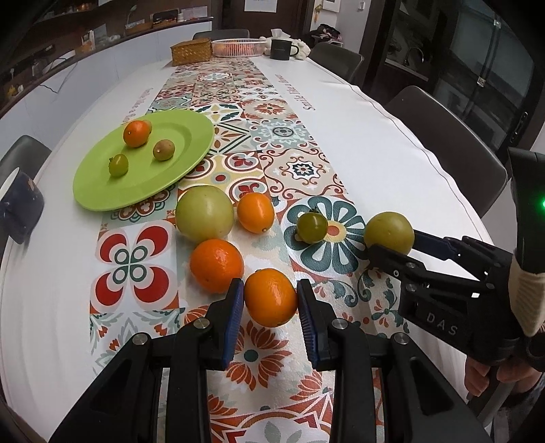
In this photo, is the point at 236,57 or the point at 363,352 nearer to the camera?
the point at 363,352

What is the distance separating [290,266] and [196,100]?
38.5 centimetres

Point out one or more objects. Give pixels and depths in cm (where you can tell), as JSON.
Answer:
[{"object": "dark mug", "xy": [20, 211]}, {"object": "small dark green fruit", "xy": [312, 227], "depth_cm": 17.4}, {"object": "green plate", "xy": [102, 191], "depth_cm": 19.3}, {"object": "wicker box", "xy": [191, 53]}, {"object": "big pale green fruit", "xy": [204, 213], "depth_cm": 14.9}, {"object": "pink basket", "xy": [238, 47]}]

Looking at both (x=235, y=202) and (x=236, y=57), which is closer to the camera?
(x=235, y=202)

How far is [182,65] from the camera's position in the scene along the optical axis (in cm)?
57.0

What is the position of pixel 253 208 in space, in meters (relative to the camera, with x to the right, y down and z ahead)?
(-0.014, -0.019, 0.172)

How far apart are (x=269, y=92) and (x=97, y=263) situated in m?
0.445

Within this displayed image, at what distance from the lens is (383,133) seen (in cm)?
34.0

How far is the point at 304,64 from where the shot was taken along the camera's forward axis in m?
0.629

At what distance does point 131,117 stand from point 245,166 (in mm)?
318

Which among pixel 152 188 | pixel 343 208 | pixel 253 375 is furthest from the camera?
pixel 343 208

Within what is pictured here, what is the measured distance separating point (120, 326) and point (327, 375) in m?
0.172

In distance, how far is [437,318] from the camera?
74mm

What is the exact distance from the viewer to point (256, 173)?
233mm

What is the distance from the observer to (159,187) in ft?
0.609

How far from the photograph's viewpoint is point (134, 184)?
0.207 metres

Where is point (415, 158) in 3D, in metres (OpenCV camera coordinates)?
(0.274, -0.139, 0.310)

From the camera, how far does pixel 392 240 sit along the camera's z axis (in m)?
0.153
